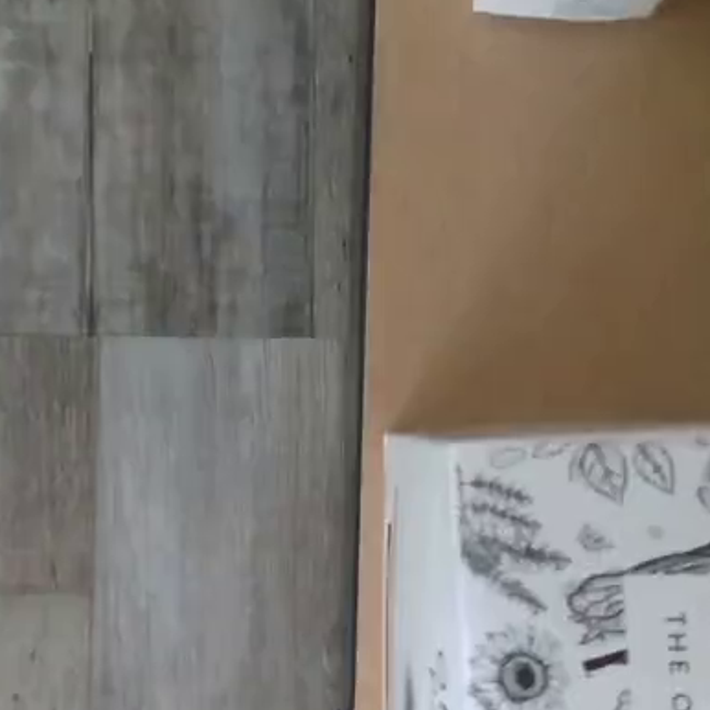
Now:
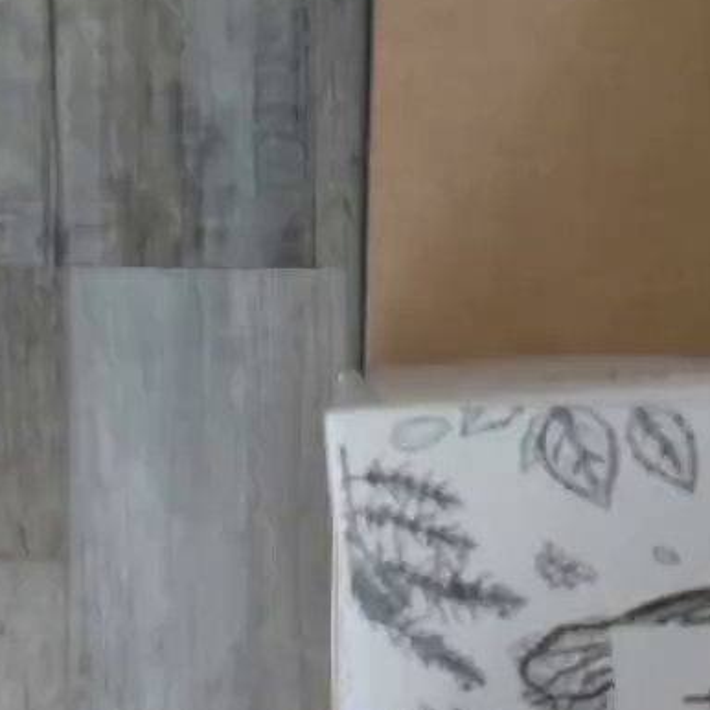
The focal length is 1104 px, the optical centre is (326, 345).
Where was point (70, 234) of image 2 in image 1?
[102, 308]
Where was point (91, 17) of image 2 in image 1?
[123, 125]
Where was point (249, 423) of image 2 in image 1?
[254, 472]
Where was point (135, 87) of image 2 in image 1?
[160, 183]
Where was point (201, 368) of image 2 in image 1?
[213, 424]
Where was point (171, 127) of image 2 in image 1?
[191, 218]
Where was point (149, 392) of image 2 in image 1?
[168, 444]
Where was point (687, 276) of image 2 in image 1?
[625, 343]
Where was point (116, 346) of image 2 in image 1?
[140, 404]
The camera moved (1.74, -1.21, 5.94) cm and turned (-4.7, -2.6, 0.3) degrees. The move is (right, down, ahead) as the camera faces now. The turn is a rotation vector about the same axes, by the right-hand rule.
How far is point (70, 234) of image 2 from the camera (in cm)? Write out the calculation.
In image 1: (102, 308)
Lens distortion: small
Without the rotation = (102, 308) rotated by (4.7, 2.6, -0.3) degrees = (152, 219)
Parallax in x = 152 - 70 = 82 px
Pixels from centre = 152 - 326 = -174 px
Depth = (focal length * move right - pixels from centre * move ahead) / parallax = (1104 * 1.74 - (-174) * 5.94) / 82 = (1920.96 - (-1033.56)) / 82 = 2954.52 / 82 = 36.0 cm
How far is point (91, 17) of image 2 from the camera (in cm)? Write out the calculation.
In image 1: (123, 125)
Lens distortion: small
Without the rotation = (123, 125) rotated by (4.7, 2.6, -0.3) degrees = (170, 32)
Parallax in x = 170 - 91 = 79 px
Pixels from centre = 170 - 326 = -156 px
Depth = (focal length * move right - pixels from centre * move ahead) / parallax = (1104 * 1.74 - (-156) * 5.94) / 79 = (1920.96 - (-926.64)) / 79 = 2847.6 / 79 = 36.0 cm
